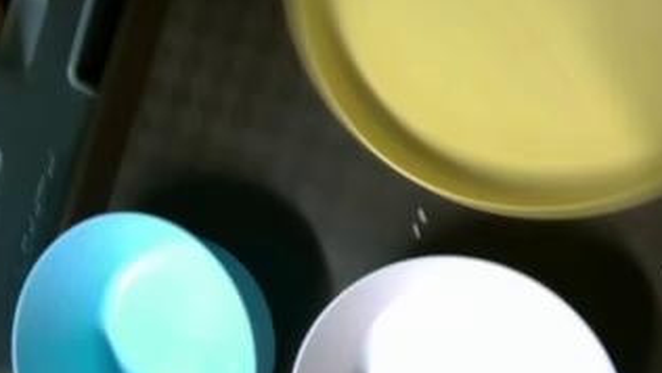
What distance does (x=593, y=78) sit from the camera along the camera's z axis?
25.8 cm

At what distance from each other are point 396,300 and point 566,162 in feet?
0.278

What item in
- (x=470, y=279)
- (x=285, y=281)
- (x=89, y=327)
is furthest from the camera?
(x=89, y=327)

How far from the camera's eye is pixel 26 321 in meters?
0.304

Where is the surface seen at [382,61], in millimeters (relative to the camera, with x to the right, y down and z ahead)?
(21, -50, 279)

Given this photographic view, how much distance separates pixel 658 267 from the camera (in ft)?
0.839

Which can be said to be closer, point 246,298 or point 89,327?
point 246,298

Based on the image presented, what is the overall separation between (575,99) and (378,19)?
0.084 metres

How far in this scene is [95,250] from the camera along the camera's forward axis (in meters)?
0.308

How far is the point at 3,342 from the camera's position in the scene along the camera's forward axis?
0.327 m

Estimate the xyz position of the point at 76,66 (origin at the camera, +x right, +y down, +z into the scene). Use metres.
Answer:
(-0.116, -0.055, 0.315)

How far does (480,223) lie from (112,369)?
0.626 ft

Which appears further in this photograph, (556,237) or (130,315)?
(130,315)

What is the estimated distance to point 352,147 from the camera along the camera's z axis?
298mm

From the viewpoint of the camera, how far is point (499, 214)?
27.7 centimetres

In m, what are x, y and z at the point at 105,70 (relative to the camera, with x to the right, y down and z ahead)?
(-0.107, -0.055, 0.329)

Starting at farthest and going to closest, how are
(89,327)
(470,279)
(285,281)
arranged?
(89,327), (285,281), (470,279)

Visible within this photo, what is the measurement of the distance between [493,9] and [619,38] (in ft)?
0.158

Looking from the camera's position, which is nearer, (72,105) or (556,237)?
(556,237)

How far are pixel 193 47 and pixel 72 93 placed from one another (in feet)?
0.197

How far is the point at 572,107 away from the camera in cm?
26.0

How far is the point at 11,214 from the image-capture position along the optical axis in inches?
12.16

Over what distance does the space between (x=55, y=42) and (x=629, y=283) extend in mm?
259
